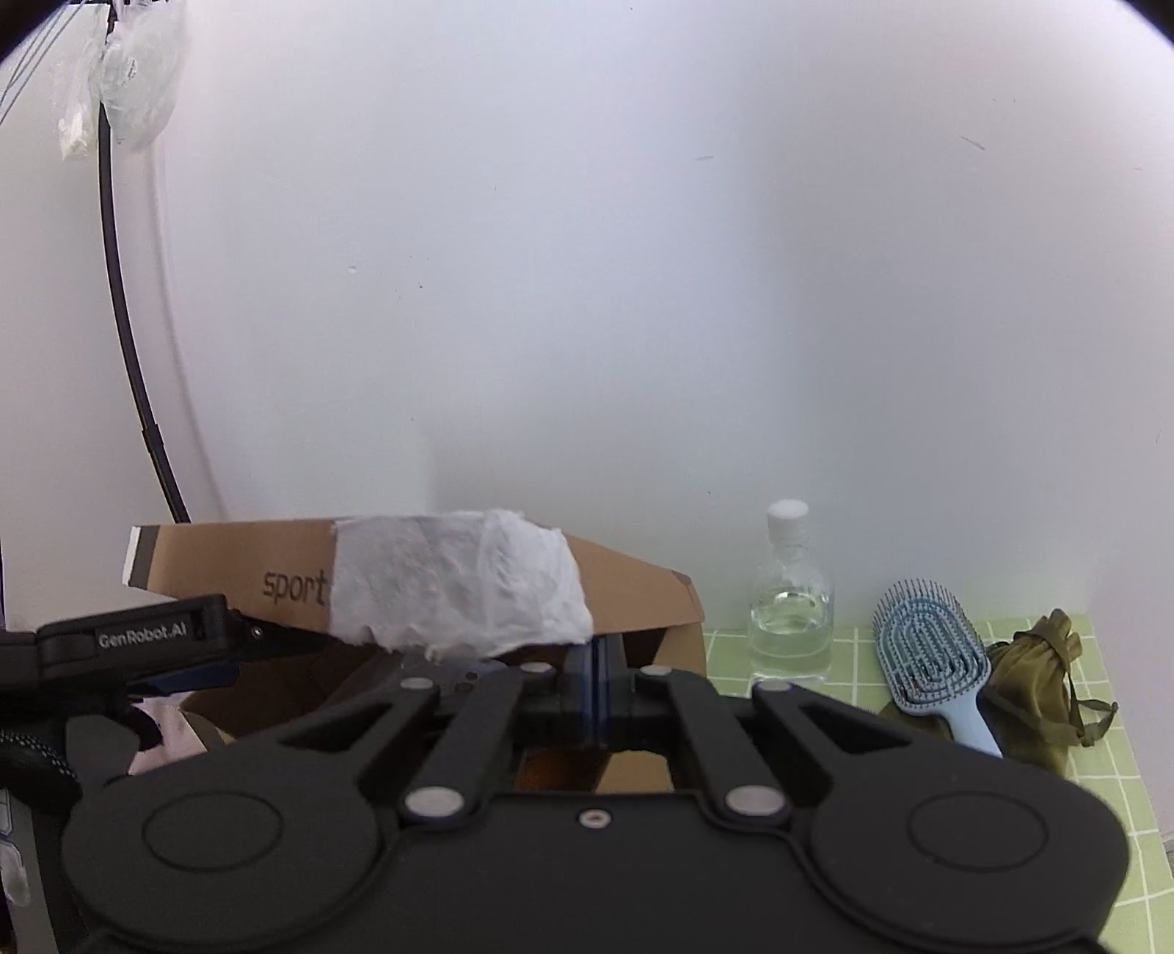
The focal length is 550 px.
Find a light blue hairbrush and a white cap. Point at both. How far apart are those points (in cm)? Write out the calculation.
Light blue hairbrush: pixel (935, 664), depth ≈ 30.3 cm
White cap: pixel (784, 514), depth ≈ 32.1 cm
Gap in the image plane ≈ 14.9 cm
Depth gap = 32.1 - 30.3 = 1.8 cm
Distance = sqrt(gap in the image plane^2 + depth gap^2) = sqrt(14.9^2 + 1.8^2) = 15.0 cm
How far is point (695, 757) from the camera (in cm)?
6.6
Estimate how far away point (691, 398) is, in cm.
38.1
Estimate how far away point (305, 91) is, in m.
0.358
